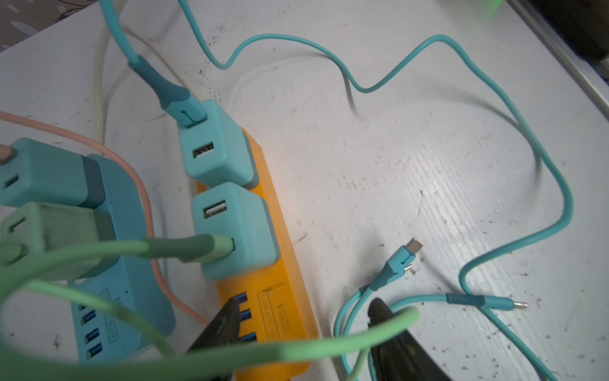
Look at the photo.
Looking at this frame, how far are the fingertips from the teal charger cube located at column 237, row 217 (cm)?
4.8 centimetres
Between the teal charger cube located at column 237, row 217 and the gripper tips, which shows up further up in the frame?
the teal charger cube located at column 237, row 217
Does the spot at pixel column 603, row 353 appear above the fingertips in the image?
no
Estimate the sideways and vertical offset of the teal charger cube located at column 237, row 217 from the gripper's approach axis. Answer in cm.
3.1 centimetres to the left; 3.1 centimetres up
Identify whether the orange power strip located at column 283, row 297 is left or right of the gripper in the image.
left
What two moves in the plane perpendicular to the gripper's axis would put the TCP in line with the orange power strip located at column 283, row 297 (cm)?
1.2 centimetres to the left; 2.8 centimetres down
